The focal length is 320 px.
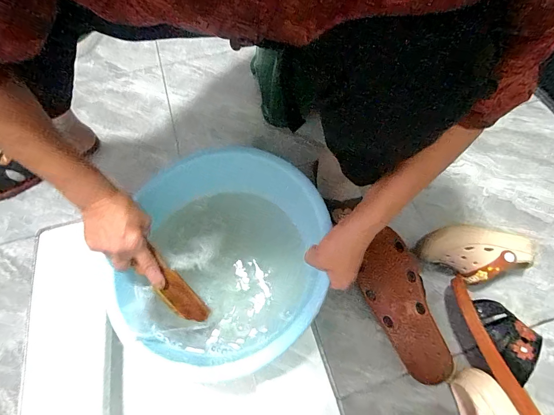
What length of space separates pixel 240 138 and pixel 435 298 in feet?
1.578

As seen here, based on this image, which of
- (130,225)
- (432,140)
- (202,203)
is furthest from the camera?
(202,203)

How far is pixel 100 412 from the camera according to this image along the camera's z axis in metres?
0.453

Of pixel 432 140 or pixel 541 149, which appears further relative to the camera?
pixel 541 149

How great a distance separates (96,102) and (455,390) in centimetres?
87.7

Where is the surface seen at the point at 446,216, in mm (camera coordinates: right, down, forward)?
(311, 16, 578)

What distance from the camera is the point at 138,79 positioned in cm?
79.0

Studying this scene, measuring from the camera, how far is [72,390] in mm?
464

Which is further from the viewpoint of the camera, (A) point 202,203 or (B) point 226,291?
(A) point 202,203

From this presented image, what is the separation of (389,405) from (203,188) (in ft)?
1.432

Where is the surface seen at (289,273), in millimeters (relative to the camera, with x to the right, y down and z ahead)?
(19, 102, 492)

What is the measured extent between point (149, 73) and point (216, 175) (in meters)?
0.446

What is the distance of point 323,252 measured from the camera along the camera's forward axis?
0.392 metres

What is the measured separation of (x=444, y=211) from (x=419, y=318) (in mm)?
227

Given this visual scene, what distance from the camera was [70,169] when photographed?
0.377 m

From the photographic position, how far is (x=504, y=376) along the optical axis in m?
0.385

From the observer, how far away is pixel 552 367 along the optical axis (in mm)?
465

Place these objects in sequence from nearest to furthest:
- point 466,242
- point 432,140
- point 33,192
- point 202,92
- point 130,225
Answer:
point 432,140 < point 130,225 < point 466,242 < point 33,192 < point 202,92

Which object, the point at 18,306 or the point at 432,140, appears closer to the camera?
the point at 432,140

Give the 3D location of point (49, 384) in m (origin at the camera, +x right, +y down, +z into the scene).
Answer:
(-0.334, 0.261, 0.464)

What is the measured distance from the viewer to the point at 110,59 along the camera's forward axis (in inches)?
31.70

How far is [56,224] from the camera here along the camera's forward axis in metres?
0.595

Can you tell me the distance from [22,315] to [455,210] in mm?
762
